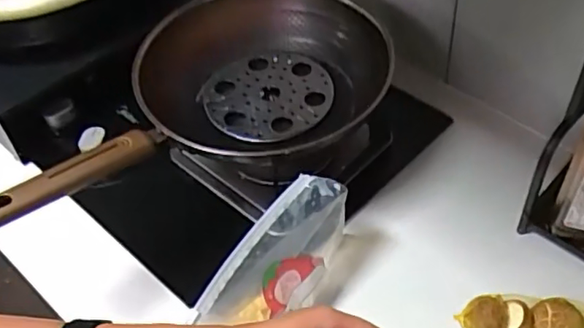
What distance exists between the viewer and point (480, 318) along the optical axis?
1.881 feet

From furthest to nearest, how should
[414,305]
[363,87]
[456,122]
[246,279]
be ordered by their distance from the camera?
[456,122]
[363,87]
[414,305]
[246,279]

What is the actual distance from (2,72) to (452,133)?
63.4 cm

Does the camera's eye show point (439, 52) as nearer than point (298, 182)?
No

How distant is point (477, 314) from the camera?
57.8cm

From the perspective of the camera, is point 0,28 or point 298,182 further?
point 0,28

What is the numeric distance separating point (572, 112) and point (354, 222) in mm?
288

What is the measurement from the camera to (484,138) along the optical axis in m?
0.79

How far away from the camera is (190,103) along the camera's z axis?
2.508 feet

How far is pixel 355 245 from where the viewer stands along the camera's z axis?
70.4cm

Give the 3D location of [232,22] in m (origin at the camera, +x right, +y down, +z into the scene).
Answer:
(-0.077, -0.191, 0.810)

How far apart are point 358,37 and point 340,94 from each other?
0.09 meters

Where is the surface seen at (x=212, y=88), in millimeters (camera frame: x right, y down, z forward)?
(-101, -98, 776)

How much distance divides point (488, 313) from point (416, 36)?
1.418 feet

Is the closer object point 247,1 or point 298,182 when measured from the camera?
point 298,182

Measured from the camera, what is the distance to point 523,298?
0.60 metres

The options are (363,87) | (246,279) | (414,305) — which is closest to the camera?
(246,279)

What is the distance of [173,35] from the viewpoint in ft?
2.55

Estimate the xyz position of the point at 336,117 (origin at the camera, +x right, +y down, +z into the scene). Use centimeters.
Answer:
(5.7, -5.8, 72.6)

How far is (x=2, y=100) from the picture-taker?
2.918 ft

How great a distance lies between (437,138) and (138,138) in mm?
410

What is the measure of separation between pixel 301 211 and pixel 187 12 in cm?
33.2

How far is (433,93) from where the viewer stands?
0.84 meters
